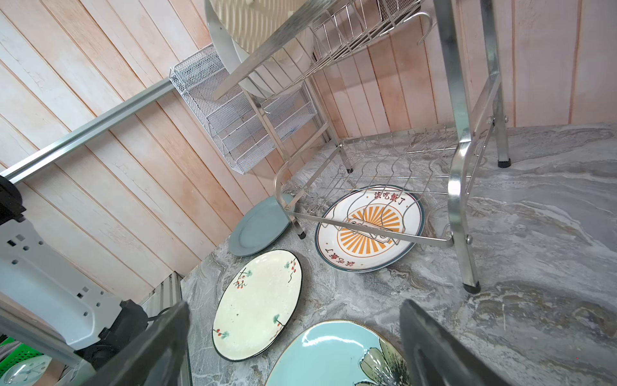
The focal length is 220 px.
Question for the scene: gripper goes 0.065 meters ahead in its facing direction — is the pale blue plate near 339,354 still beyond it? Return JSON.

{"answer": true}

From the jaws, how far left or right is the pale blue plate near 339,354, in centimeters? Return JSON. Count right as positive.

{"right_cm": 5.5}

